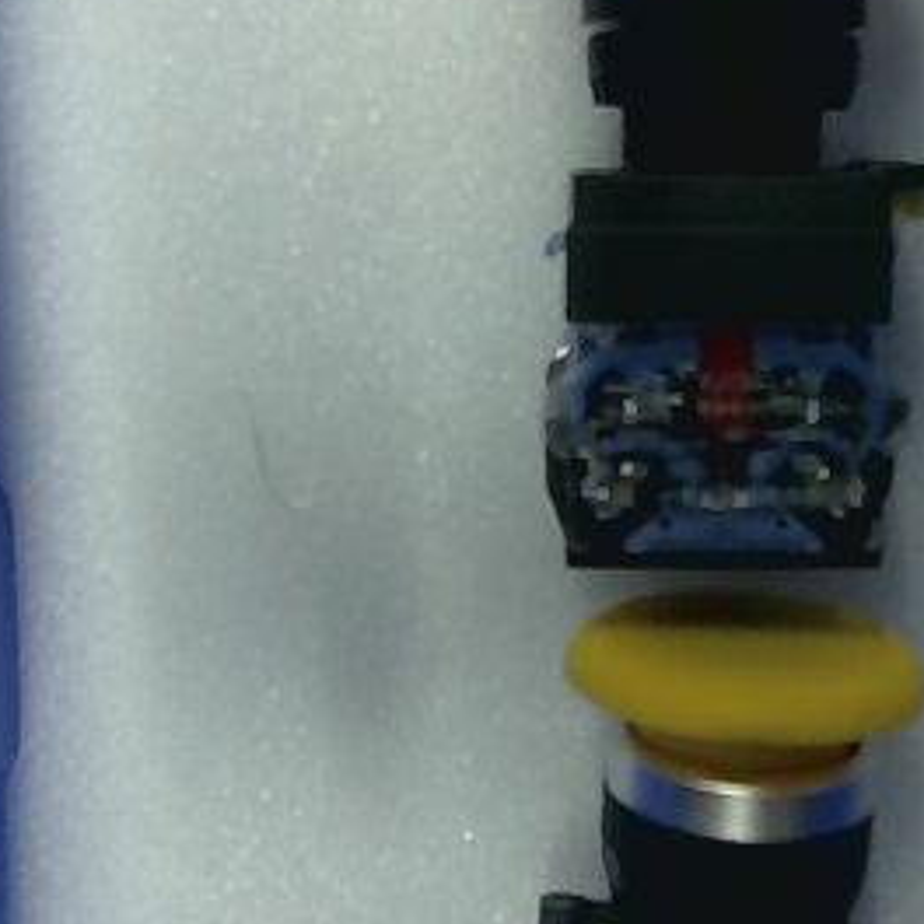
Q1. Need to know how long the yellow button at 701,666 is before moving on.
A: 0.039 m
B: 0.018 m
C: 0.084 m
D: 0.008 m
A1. A

